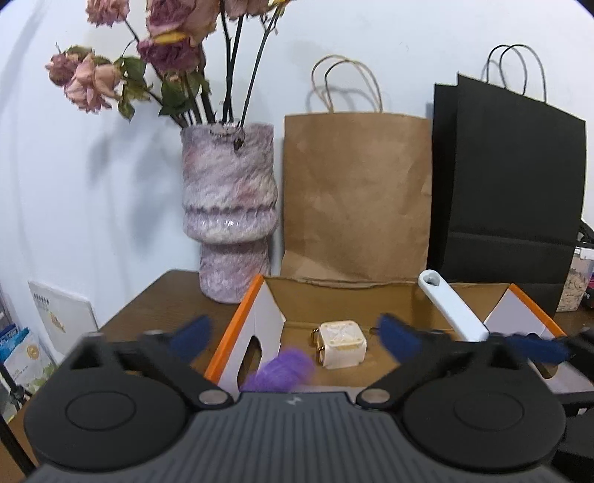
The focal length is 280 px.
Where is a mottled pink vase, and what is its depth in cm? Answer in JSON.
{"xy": [229, 185], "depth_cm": 31.2}
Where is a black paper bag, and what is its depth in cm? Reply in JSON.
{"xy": [510, 155], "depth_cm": 25.9}
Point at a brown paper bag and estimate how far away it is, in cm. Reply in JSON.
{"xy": [357, 171], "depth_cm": 34.5}
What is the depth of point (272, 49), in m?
0.354
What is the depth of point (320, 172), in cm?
36.3
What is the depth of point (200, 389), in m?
0.062
